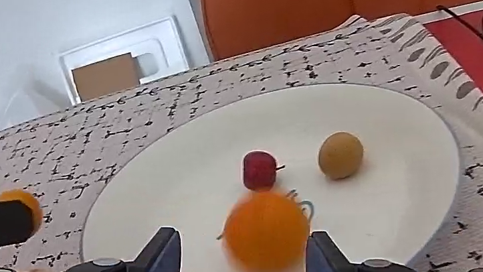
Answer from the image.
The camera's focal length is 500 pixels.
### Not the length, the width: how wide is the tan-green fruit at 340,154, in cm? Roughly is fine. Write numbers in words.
Three centimetres

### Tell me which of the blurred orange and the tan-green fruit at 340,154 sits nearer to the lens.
The blurred orange

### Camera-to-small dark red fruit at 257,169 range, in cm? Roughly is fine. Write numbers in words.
Twenty-nine centimetres

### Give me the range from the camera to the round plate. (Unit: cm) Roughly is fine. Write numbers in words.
Twenty-nine centimetres

